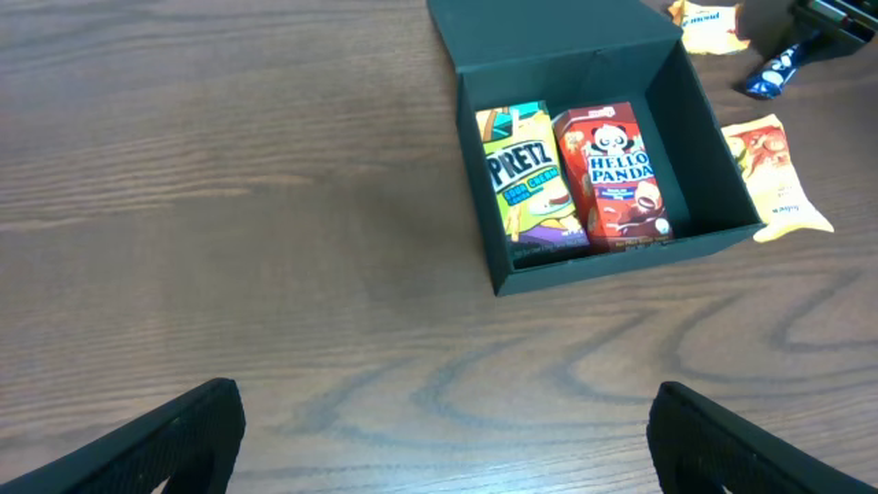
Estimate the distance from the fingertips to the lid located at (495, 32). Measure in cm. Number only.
39.2
